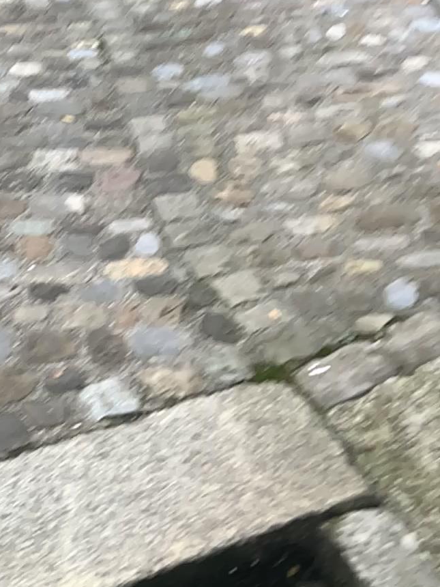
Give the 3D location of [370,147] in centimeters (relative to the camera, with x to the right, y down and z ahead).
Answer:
(33, -32, 240)

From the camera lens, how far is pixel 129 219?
2.24 meters

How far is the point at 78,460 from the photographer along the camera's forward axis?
163 centimetres

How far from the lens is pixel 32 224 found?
223cm

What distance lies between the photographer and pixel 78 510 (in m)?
1.53

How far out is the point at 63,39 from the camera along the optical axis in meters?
3.04

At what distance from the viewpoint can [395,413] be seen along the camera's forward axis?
1.73 meters

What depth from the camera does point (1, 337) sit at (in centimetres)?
190

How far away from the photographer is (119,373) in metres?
1.82

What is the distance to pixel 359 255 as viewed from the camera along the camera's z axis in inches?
81.7

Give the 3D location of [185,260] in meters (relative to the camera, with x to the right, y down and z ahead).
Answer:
(-0.07, -0.06, 2.11)
